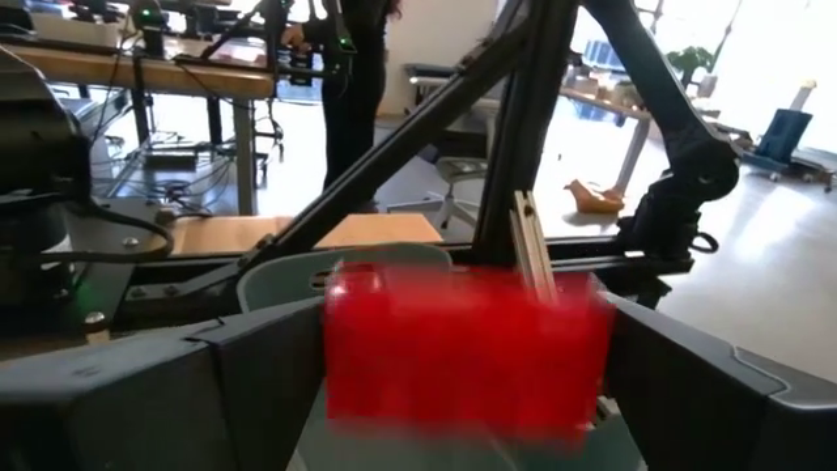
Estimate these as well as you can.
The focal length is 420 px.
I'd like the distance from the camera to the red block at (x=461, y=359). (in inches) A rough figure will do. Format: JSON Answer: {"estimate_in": 4}
